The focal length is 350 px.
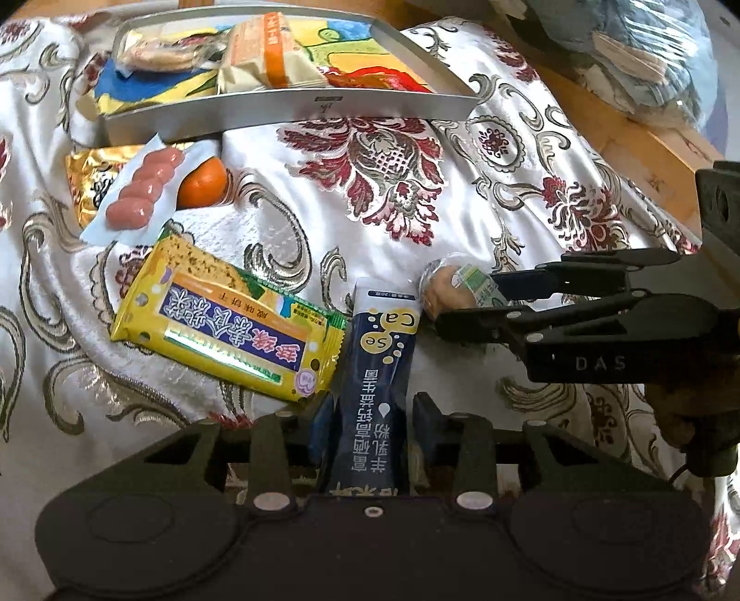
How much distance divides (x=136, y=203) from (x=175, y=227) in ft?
0.10

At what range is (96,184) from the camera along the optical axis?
151 millimetres

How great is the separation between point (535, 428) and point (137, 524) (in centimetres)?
10.2

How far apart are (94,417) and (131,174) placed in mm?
144

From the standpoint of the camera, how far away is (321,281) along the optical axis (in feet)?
0.64

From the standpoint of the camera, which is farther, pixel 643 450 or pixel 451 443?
pixel 643 450

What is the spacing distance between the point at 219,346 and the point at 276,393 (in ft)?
0.11

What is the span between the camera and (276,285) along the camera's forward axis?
0.568 ft

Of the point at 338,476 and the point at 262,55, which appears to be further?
the point at 262,55

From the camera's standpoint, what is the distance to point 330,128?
24.0 centimetres

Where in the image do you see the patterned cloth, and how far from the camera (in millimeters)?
[463,138], 315 millimeters

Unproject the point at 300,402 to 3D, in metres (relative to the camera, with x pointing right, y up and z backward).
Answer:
(-0.034, -0.039, -0.155)

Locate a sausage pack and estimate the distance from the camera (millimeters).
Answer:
[142, 185], 154 millimeters

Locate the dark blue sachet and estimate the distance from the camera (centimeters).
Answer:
[382,370], 15.0 centimeters

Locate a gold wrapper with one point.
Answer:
(88, 180)

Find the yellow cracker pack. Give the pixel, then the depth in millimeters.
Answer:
(226, 323), 142 millimeters

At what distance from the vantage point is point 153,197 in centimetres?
15.4

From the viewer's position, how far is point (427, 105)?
0.914 feet

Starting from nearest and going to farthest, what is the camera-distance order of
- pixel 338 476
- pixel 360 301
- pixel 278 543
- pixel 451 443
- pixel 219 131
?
1. pixel 278 543
2. pixel 451 443
3. pixel 338 476
4. pixel 360 301
5. pixel 219 131

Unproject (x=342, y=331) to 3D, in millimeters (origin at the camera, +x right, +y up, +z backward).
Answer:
(-17, -7, -182)

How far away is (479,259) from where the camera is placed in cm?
26.3

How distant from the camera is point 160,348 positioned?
0.12 metres
